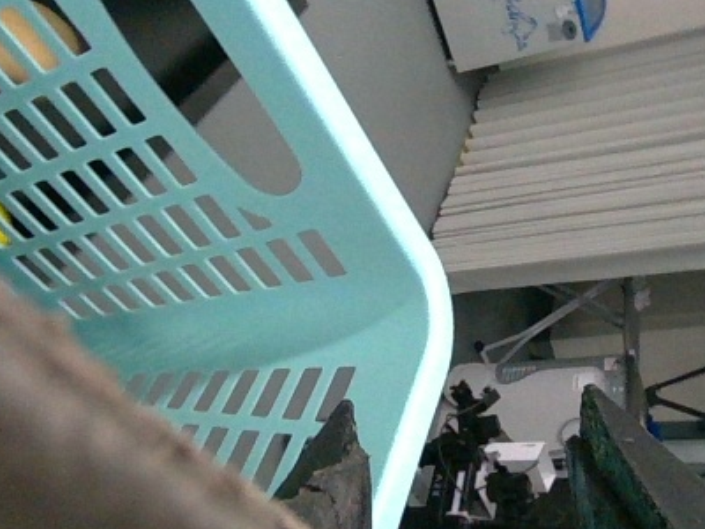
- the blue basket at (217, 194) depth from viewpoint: 26.3 centimetres.
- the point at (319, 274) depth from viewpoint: 27.7 centimetres.
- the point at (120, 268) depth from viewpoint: 32.5 centimetres.
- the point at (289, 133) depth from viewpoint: 22.5 centimetres.
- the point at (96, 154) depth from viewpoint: 25.8 centimetres.
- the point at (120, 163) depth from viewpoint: 26.2 centimetres.
